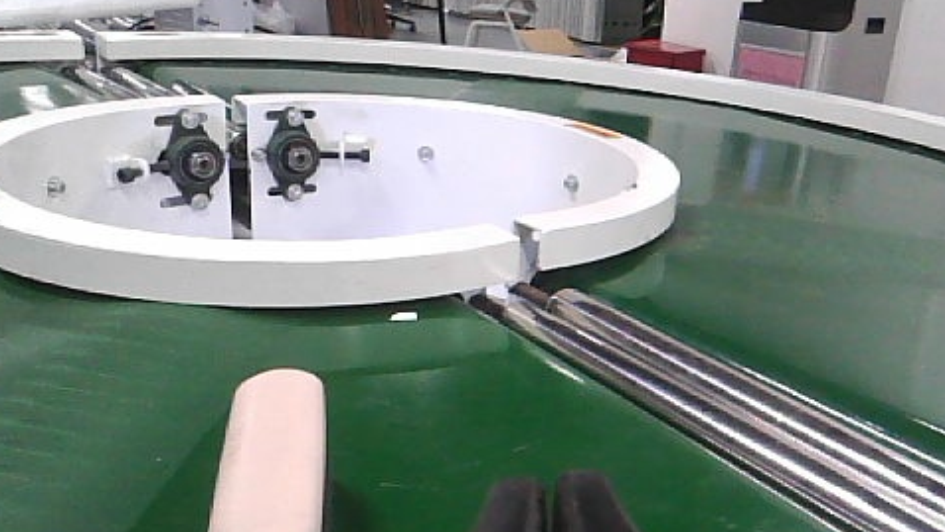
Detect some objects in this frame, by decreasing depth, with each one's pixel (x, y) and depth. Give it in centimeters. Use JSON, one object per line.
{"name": "black valve", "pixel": [291, 155], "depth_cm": 109.7}
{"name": "black valve", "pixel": [192, 161], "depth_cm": 102.1}

